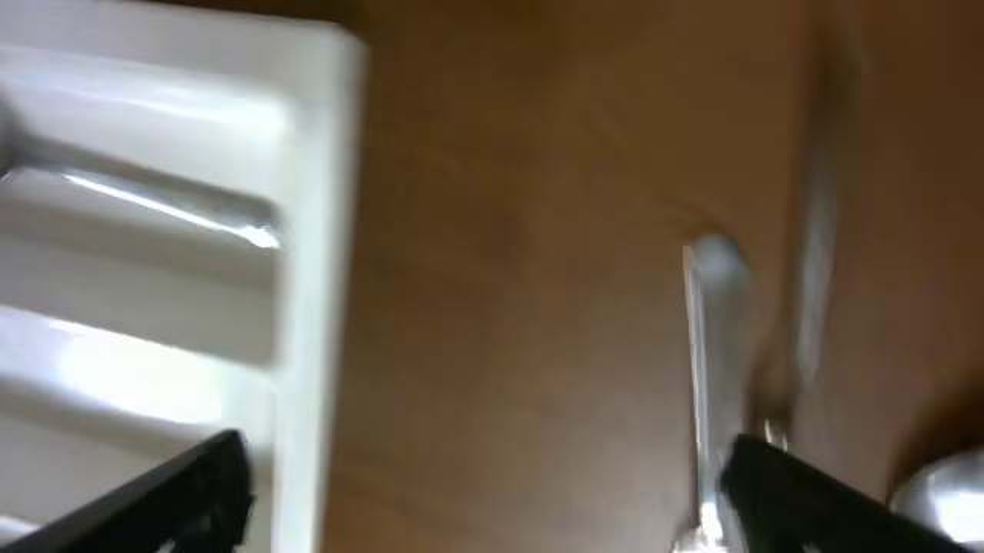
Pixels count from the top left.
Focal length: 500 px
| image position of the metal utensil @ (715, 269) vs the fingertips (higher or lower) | higher |
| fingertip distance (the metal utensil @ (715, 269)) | 134 mm |
